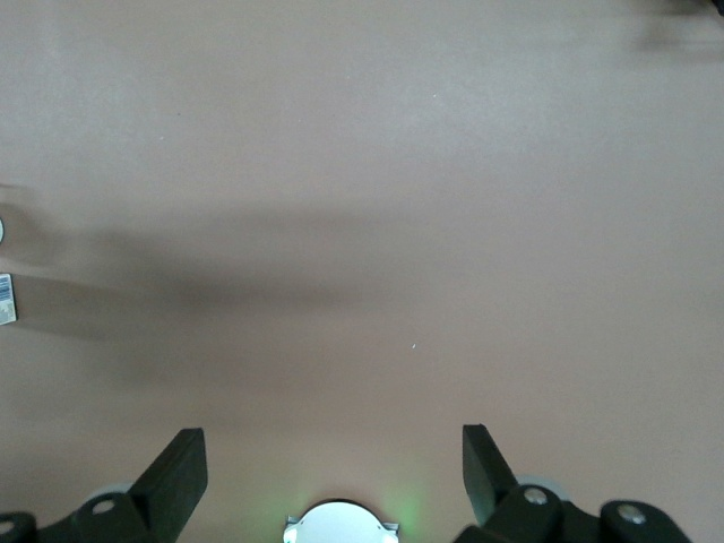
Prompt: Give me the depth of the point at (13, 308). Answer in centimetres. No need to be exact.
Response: 65 centimetres.

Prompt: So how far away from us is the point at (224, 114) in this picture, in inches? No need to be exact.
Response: About 22 inches.

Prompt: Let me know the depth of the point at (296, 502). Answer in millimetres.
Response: The point at (296, 502) sits about 720 millimetres away.

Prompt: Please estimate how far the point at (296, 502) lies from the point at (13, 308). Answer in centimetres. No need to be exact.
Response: roughly 53 centimetres

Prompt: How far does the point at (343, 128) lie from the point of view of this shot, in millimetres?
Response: Approximately 553 millimetres.

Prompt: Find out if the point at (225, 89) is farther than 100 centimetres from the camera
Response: no

